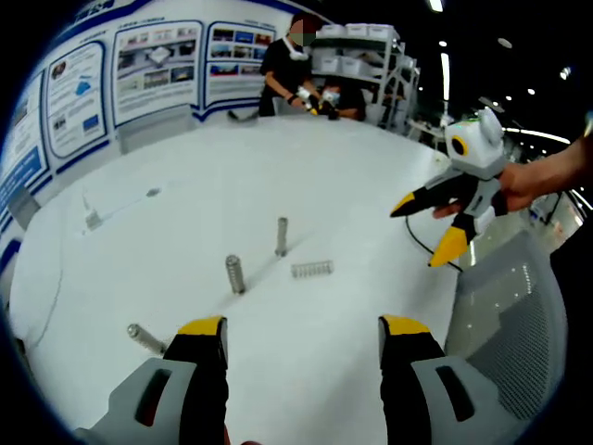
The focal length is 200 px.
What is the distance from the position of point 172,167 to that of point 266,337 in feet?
1.742

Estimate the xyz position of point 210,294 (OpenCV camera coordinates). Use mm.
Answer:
(-106, 80, 208)

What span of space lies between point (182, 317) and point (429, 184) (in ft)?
1.186

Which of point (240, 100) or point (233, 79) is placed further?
point (240, 100)

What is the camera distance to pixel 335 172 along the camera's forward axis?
1.656 feet

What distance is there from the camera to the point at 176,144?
651 millimetres

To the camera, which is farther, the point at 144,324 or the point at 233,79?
the point at 233,79

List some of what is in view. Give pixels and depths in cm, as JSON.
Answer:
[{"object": "white bench", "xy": [186, 185], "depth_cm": 39.1}]

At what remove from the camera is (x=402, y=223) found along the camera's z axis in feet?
1.171

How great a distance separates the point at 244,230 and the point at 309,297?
0.148m

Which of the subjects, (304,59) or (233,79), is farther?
(233,79)

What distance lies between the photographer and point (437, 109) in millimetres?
3530

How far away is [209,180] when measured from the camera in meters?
0.416

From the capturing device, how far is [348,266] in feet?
0.866

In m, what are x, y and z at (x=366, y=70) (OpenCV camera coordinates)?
(0.855, -2.011, 1.836)

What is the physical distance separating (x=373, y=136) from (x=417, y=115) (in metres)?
4.573

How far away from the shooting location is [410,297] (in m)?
0.227

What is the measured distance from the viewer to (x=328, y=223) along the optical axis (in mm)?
334
